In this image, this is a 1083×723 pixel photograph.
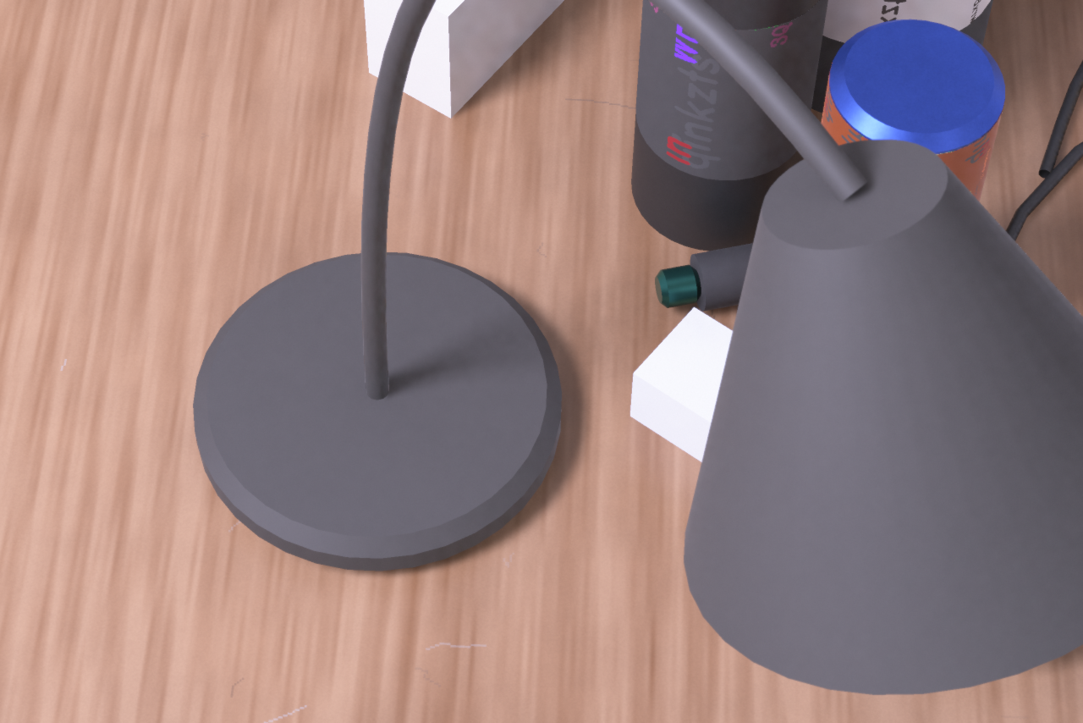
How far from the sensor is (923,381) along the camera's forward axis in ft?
1.668

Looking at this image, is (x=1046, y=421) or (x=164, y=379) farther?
(x=164, y=379)

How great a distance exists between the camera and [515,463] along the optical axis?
0.792 m

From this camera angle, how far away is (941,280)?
1.662 feet

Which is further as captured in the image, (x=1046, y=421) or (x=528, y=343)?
(x=528, y=343)

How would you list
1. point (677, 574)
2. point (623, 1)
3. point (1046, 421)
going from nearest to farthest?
point (1046, 421) < point (677, 574) < point (623, 1)

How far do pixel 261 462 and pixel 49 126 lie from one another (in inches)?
7.09

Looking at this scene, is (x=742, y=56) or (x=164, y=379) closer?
(x=742, y=56)

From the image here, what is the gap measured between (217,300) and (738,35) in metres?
0.366

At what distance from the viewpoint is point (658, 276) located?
2.754 feet

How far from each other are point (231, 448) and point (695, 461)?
0.503 ft

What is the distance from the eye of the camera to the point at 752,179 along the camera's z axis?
0.833 meters

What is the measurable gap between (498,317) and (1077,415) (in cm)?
32.9

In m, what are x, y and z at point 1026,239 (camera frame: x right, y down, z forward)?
(0.172, -0.043, 0.869)

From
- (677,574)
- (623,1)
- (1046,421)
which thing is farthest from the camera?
(623,1)

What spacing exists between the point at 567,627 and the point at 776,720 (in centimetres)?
7.2

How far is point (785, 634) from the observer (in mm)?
537

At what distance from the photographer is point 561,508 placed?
2.636ft

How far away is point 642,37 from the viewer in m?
0.810

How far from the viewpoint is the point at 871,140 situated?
1.749ft

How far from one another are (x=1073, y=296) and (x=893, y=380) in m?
0.365

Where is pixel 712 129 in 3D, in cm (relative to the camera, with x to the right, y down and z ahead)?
(5.7, -7.7, 81.0)

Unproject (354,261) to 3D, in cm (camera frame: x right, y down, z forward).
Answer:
(-6.4, -3.4, 83.8)
